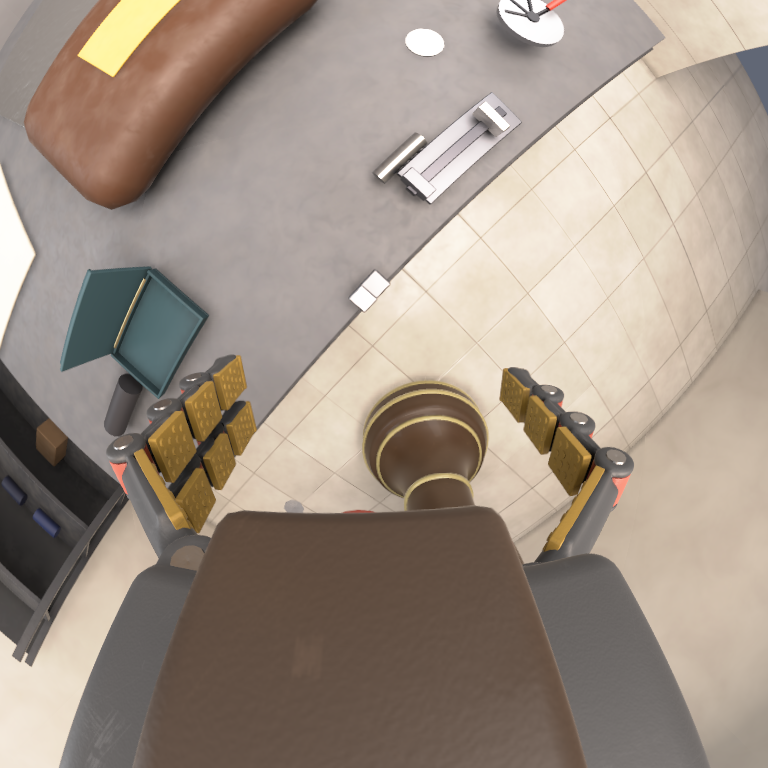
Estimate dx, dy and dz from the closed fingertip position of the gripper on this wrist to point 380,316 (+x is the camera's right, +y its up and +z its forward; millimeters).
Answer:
(-8, 261, 1102)

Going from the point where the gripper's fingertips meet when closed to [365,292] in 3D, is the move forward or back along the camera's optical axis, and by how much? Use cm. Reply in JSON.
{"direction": "forward", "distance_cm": 31.5}

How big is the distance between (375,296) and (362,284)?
2.7cm

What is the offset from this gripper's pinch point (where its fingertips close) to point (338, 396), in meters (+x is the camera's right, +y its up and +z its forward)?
(-0.188, -0.051, 1.241)

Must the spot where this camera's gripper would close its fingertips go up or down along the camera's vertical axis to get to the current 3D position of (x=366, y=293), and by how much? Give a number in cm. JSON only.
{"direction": "up", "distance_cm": 13.6}

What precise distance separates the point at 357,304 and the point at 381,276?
2.19 inches

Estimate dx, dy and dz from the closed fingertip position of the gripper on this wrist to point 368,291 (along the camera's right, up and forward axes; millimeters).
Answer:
(-18, 139, 315)

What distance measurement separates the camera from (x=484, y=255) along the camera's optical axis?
1176 millimetres

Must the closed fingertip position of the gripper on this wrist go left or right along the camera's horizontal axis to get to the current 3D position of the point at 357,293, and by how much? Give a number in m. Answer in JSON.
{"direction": "left", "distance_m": 0.034}

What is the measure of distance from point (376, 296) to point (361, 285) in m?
0.031

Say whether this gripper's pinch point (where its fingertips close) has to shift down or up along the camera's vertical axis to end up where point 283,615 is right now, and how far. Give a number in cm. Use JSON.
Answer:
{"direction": "down", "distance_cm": 1.6}

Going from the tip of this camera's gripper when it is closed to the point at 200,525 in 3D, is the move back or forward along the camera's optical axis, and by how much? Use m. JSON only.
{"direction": "back", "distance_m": 0.062}

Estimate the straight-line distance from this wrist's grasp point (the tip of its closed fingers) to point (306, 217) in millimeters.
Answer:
398

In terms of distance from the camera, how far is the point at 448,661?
1.8 cm

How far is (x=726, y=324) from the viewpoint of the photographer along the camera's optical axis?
4.218 feet

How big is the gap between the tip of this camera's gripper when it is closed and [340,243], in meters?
0.378

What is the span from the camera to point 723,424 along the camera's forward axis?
3.727 ft

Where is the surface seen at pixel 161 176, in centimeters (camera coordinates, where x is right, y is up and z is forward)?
(-37.5, 35.0, 40.1)

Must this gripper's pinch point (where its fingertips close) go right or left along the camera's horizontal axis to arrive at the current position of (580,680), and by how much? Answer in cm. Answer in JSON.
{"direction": "right", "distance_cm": 3.0}

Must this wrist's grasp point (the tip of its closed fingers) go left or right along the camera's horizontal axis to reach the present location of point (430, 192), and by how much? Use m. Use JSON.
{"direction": "right", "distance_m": 0.069}
